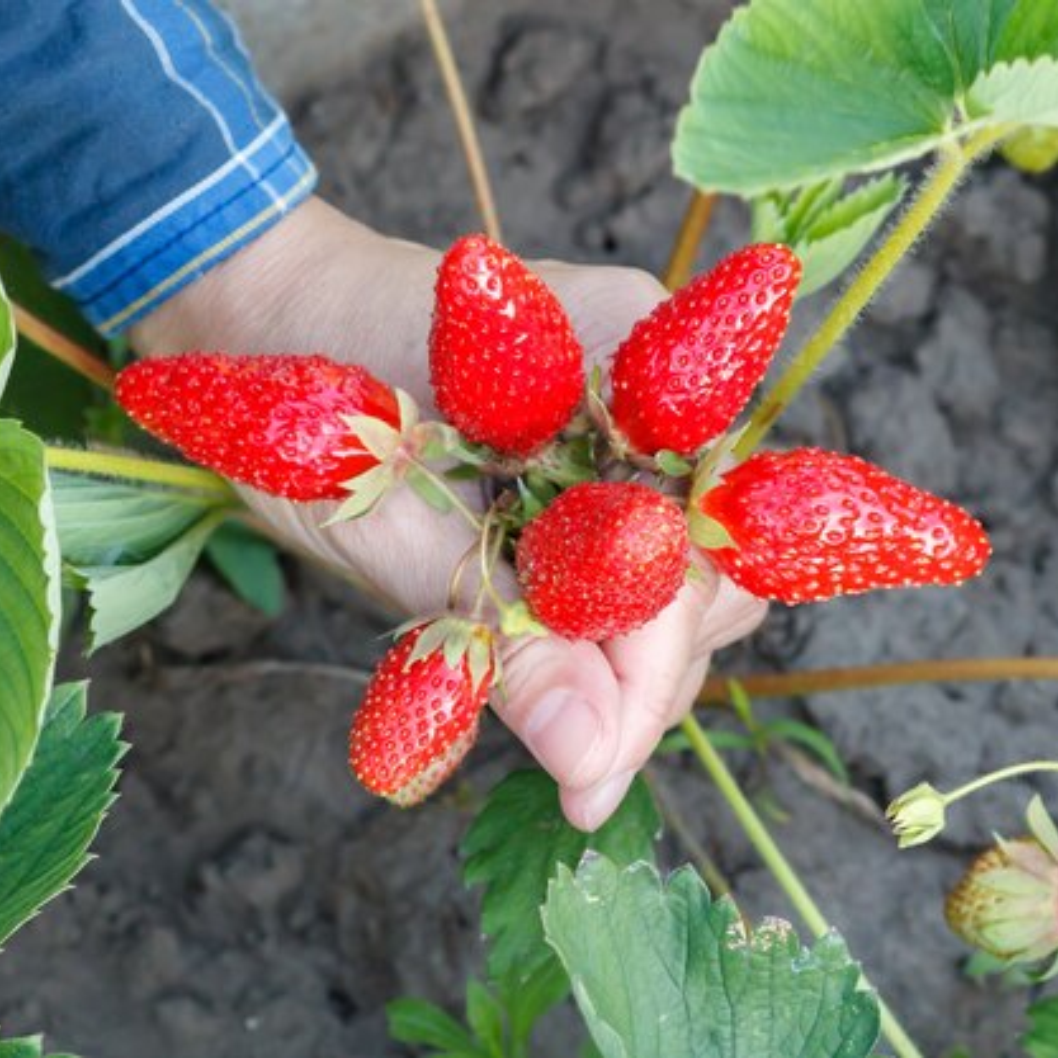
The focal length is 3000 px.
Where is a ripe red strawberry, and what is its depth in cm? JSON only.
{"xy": [835, 529], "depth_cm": 48.3}
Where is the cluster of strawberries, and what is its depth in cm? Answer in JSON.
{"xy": [559, 480], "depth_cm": 50.9}
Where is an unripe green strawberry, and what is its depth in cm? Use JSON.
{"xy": [1031, 894], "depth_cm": 54.0}
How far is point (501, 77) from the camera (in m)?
0.733
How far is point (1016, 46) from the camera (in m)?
0.461
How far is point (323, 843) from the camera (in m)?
0.664
